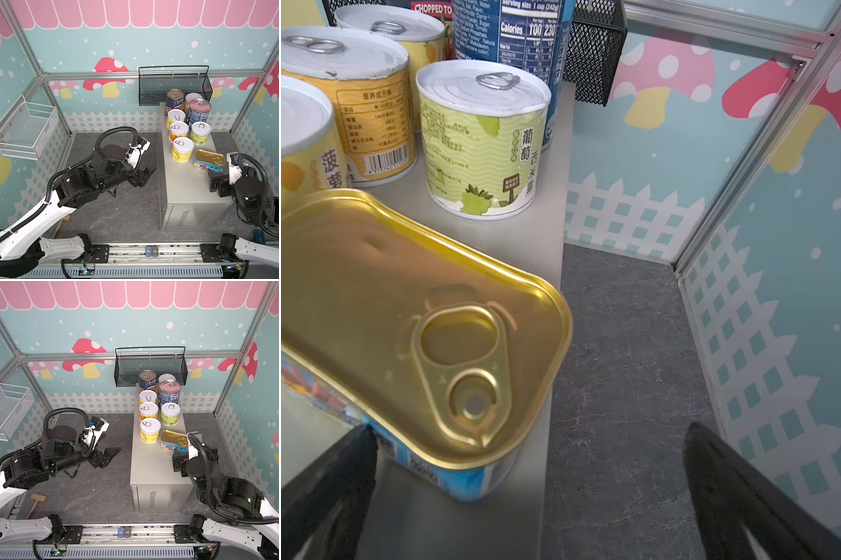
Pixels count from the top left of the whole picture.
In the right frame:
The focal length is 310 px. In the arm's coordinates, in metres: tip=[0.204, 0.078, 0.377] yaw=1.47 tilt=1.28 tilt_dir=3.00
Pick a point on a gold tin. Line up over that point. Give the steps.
Gold tin: at (381, 315)
Going straight down, the gripper lands at: (518, 469)
Offset right in the image ≈ -0.044 m
Offset up in the image ≈ 0.021 m
Image right, in the arm's axes = (cos(yaw), sin(yaw)) = (cos(1.47), sin(1.47)) = (0.101, 0.995)
Image up, in the arm's axes = (-sin(yaw), cos(yaw)) = (-0.995, 0.101)
Move = offset right * image right + offset up * image up = -0.044 * (0.101, 0.995) + 0.021 * (-0.995, 0.101) = (-0.025, -0.042) m
Target = tip + move = (0.204, 0.078) + (-0.025, -0.042) = (0.179, 0.036) m
Distance to move = sqrt((-0.025)^2 + (-0.042)^2) = 0.049 m
Lined up before moving (within 0.02 m)? 0.049 >= 0.02, so no
